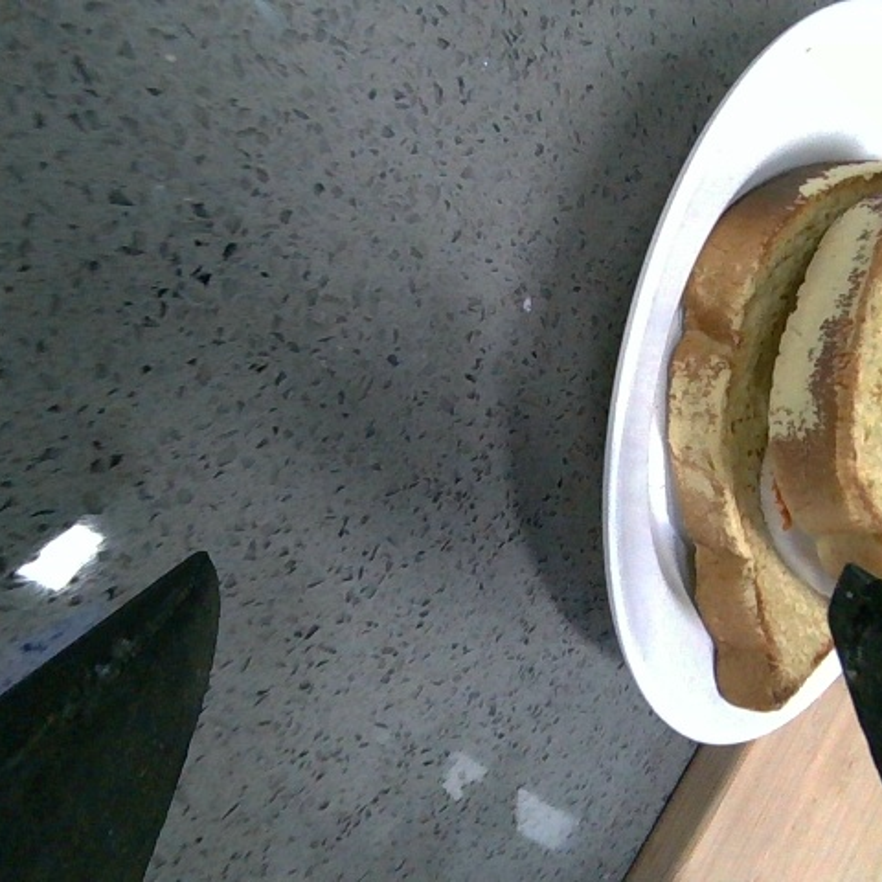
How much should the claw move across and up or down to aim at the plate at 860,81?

Correction is 0.091 m to the right and 0.056 m up.

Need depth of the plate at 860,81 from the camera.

Around 0.180 m.

